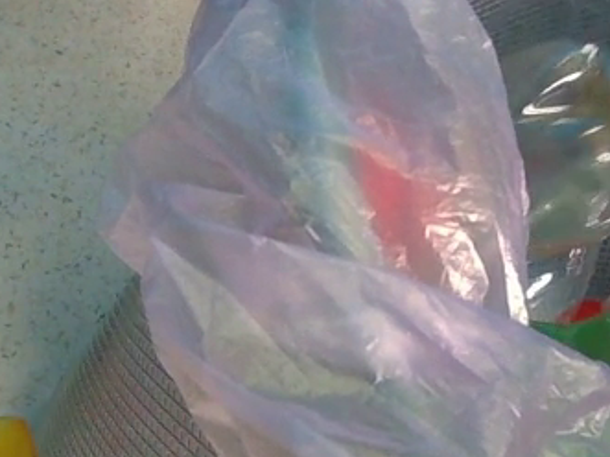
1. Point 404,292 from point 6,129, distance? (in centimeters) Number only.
35.6
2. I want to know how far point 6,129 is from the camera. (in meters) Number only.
0.396
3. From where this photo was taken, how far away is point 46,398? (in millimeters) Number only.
337
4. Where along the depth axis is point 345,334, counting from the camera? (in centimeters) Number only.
9.1
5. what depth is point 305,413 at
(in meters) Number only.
0.089
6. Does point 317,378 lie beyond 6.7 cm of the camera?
Yes.
